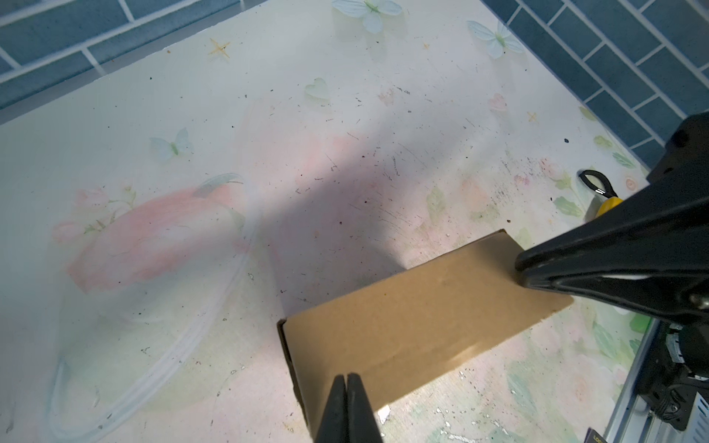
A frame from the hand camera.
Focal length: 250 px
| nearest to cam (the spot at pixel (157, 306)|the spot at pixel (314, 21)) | The spot at pixel (157, 306). |
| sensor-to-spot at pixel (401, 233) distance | 32.0 cm. |
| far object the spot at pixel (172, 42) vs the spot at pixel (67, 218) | The spot at pixel (172, 42). |
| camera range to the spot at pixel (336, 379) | 9.0 cm. |
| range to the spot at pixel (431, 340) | 12.0 cm. |
